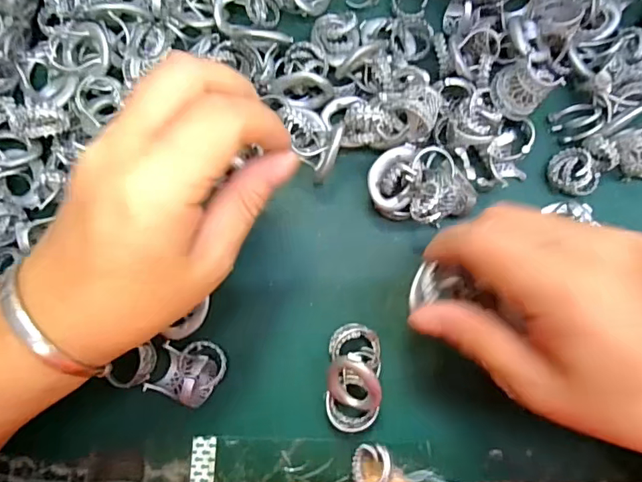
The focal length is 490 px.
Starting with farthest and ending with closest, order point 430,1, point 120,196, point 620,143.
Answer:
point 430,1
point 620,143
point 120,196

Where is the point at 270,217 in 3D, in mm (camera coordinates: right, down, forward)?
(-29, -14, 285)

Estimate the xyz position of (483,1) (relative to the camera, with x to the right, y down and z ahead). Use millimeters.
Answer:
(95, -140, 279)

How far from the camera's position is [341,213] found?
0.925ft

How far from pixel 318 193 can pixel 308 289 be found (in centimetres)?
5.6

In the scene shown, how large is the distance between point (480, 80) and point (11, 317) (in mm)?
250

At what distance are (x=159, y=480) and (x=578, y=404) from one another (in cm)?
21.0

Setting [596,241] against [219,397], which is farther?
[219,397]

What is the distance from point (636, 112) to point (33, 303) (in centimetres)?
29.9

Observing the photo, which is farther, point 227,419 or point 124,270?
point 227,419

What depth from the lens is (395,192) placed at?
0.27 metres

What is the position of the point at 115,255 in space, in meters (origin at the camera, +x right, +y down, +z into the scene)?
(-0.068, 0.004, 0.164)

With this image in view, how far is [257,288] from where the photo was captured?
279mm

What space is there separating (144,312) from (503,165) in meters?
0.21

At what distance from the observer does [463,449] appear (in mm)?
265

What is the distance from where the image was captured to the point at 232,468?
0.881 ft

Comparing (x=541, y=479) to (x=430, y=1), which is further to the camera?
(x=430, y=1)

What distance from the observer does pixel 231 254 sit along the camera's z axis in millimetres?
194

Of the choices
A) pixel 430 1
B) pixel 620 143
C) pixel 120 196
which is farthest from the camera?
pixel 430 1

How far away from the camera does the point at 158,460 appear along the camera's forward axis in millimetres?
269

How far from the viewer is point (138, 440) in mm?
270

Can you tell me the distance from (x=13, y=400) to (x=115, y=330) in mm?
44

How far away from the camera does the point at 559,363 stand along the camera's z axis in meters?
0.17
